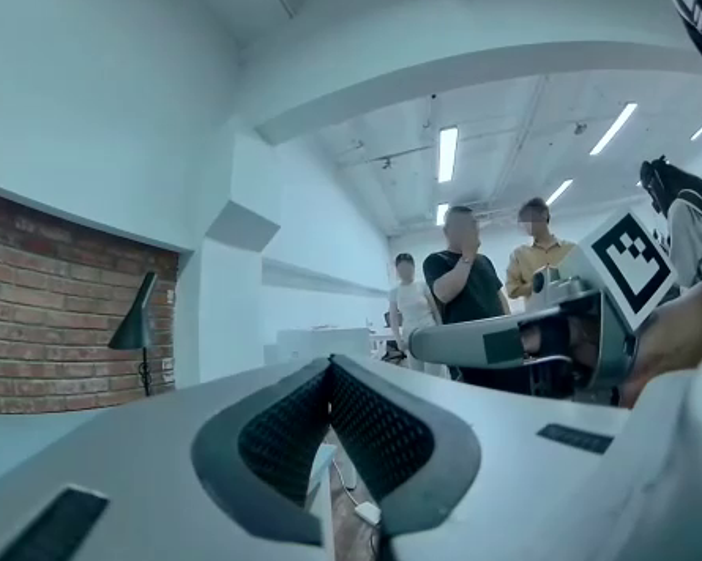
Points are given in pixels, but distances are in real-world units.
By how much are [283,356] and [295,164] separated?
156.3cm

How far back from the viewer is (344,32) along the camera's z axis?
2.895ft

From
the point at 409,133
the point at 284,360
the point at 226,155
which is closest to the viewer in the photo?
the point at 226,155

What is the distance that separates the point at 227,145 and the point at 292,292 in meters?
1.25

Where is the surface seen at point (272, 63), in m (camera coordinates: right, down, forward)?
(-0.466, -1.309, 1.031)

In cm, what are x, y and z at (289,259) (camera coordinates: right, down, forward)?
(-43.2, -14.5, 162.6)

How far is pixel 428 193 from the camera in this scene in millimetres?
4285

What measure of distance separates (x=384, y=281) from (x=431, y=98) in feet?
11.25

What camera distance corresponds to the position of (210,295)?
925 mm

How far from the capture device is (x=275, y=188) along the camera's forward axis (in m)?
1.19

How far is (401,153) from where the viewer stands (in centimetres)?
286.3

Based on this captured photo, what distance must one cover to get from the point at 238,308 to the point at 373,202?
11.651 ft

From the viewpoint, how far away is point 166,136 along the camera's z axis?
28.62 inches

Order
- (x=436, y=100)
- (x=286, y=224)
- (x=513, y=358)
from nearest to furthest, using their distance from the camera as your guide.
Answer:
(x=513, y=358) → (x=286, y=224) → (x=436, y=100)

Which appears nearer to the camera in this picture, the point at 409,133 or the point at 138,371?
the point at 138,371

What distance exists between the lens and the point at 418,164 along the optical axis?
11.039 ft

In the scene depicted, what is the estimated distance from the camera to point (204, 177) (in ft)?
3.07

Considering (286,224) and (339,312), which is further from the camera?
(339,312)

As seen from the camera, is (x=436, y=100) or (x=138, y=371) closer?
(x=138, y=371)

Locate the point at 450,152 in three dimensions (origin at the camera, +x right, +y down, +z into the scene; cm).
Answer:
(121.5, -148.7, 247.0)

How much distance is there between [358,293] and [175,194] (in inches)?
121.23

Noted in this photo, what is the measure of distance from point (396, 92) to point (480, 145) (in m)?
2.99

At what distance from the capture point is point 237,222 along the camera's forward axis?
0.99m
